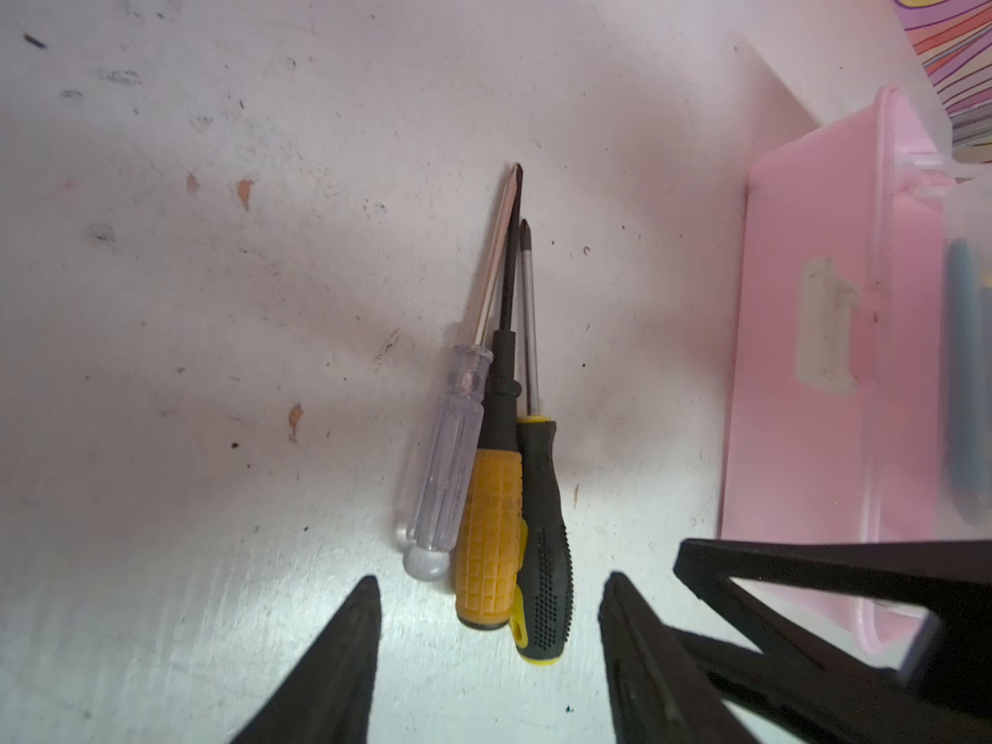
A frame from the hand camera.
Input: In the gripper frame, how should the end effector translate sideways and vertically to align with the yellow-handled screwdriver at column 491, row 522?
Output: Right: 0.2 centimetres, down: 2.1 centimetres
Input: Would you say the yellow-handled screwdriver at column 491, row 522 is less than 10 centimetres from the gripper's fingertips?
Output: Yep
